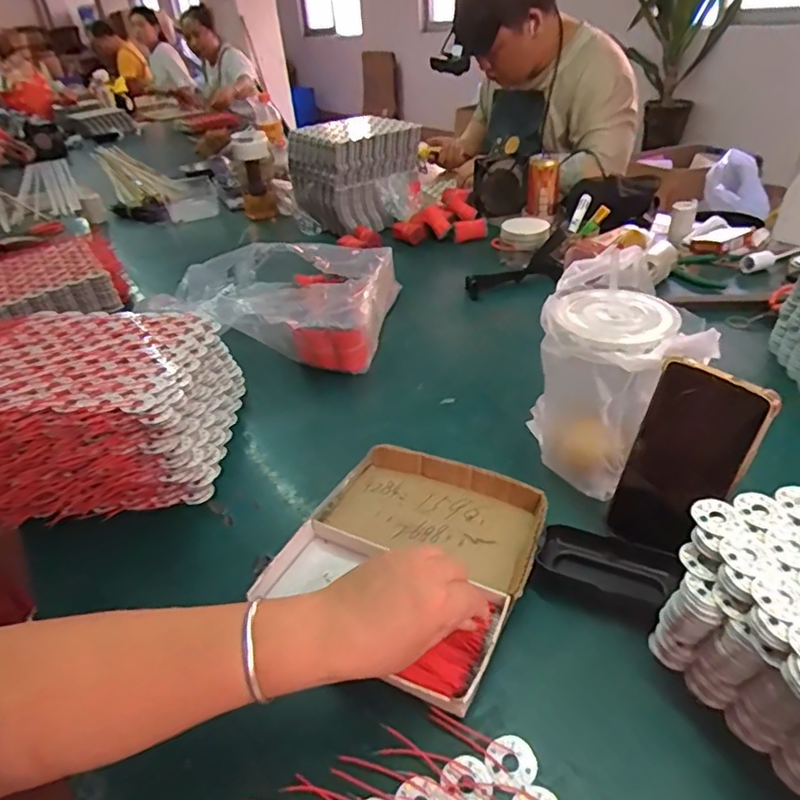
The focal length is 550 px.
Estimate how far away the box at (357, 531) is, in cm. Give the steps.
Opposite edges: (269, 562), (489, 664)
Physical size ≈ 20.9 cm
Size in the image = √((489 − 269)² + (664 − 562)²) = 242 px
Distance = focal length × physical size / size in the image = 550 × 20.9 / 242 = 47.5 cm
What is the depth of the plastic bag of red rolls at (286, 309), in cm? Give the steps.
Opposite edges: (141, 305), (385, 317)
Physical size ≈ 38.3 cm
Size in the image = √((385 − 141)² + (317 − 305)²) = 244 px
Distance = focal length × physical size / size in the image = 550 × 38.3 / 244 = 86.3 cm
